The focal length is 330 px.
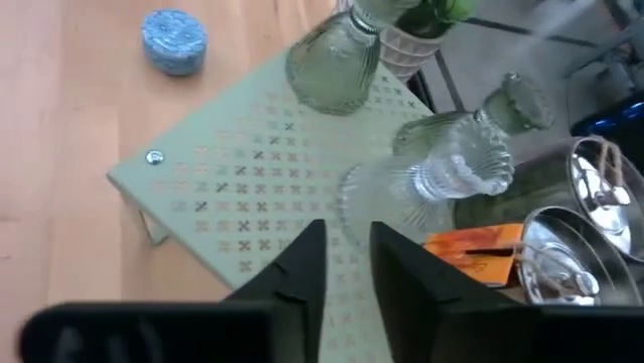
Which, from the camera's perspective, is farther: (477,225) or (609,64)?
(609,64)

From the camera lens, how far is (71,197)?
0.888 ft

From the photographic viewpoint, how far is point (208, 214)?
0.176 m

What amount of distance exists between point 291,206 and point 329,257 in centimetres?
3.8

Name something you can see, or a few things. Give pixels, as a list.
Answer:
- clear ribbed glass holder [458,160]

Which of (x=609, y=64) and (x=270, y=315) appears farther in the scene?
(x=609, y=64)

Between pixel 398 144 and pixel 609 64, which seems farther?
pixel 609 64

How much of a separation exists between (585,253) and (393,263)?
14.7 cm

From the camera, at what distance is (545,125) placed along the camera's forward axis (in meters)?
0.194

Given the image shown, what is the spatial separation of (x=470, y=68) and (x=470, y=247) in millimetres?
2320

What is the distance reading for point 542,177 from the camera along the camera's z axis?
0.695ft

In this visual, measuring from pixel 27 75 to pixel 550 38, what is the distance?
3572 mm

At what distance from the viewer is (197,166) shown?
183 millimetres

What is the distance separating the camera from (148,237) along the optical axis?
0.282 meters

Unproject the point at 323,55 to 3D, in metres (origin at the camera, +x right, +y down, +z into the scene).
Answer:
(0.002, -0.083, 0.218)

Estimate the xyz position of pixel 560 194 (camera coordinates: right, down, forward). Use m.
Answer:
(0.147, 0.008, 0.199)

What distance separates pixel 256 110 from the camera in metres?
0.214

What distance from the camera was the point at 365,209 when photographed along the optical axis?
0.219m
